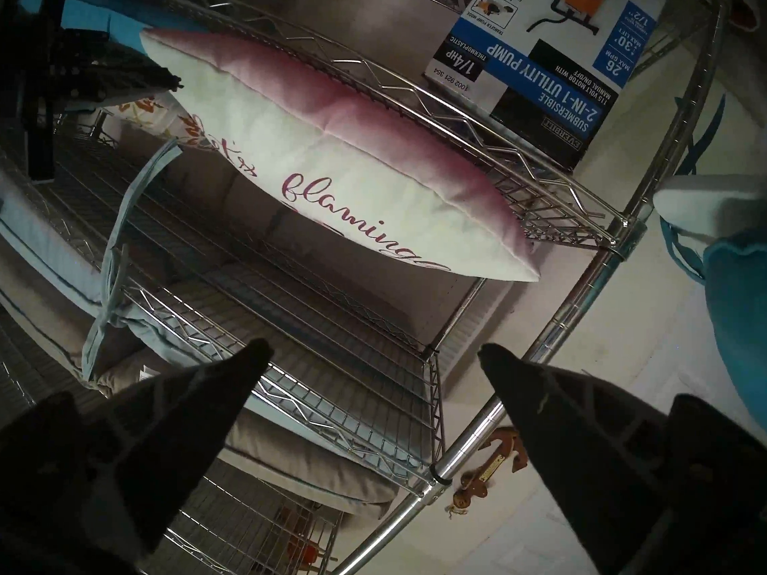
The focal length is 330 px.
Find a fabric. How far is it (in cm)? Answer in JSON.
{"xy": [354, 166], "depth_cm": 31.8}
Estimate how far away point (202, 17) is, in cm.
39.0
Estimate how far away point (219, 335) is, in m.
0.43
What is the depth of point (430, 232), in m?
0.35
